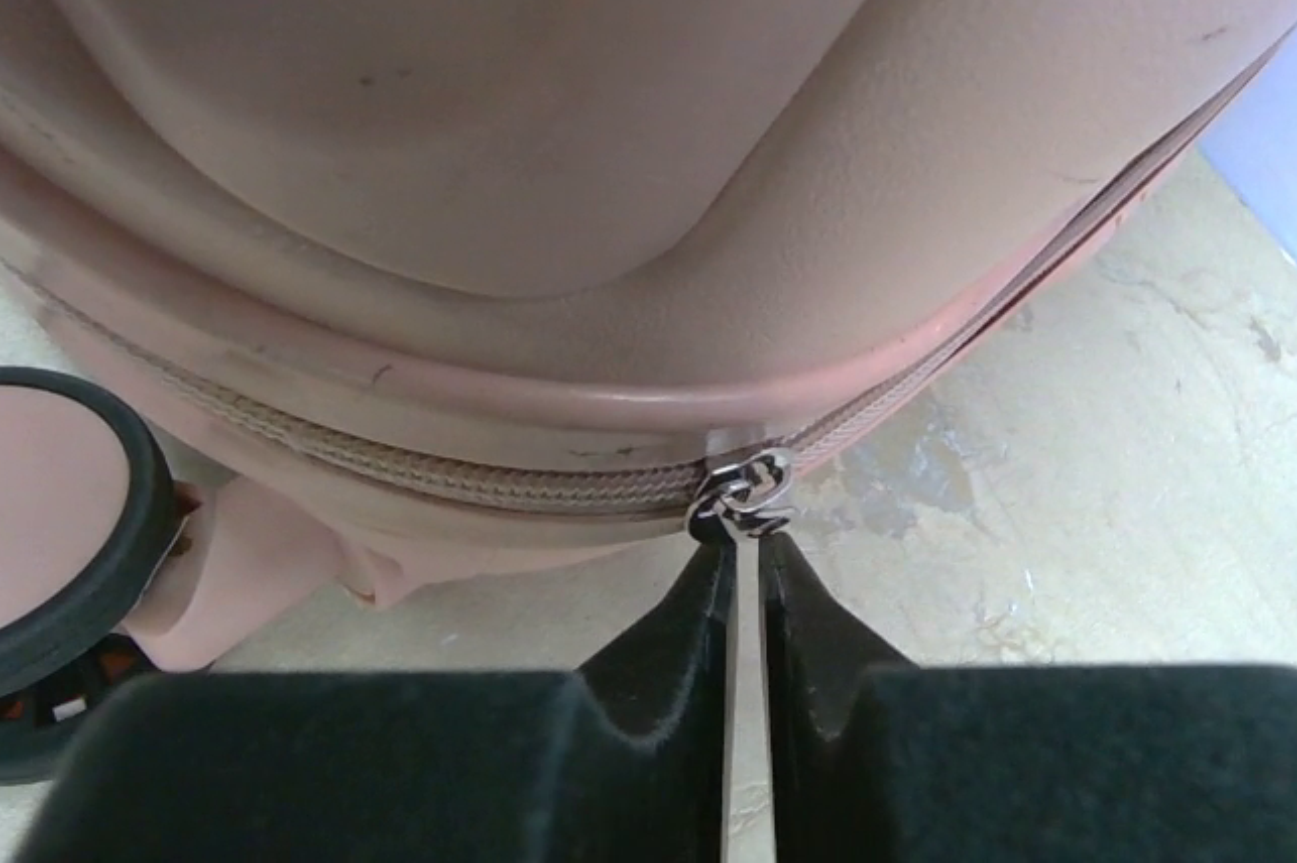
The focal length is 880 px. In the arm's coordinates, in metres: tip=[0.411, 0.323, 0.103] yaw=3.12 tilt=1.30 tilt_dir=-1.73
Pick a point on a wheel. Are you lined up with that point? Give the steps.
Wheel: at (9, 541)
Spot straight below the gripper: (598, 632)
Error right in the image ≈ -0.108 m
Error up in the image ≈ -0.003 m
Image right, in the arm's axes = (cos(yaw), sin(yaw)) = (cos(3.12), sin(3.12)) = (-1.000, 0.022)
Image up, in the arm's axes = (-sin(yaw), cos(yaw)) = (-0.022, -1.000)
Move = error right · image right + error up · image up = -0.108 · (-1.000, 0.022) + (-0.003) · (-0.022, -1.000) = (0.108, 0.001) m
New position = tip + move = (0.411, 0.323) + (0.108, 0.001) = (0.519, 0.324) m
Length of the move = √(0.108² + 0.001²) = 0.108 m
Lined up (within 0.02 m)? 0.108 ≥ 0.02, so no
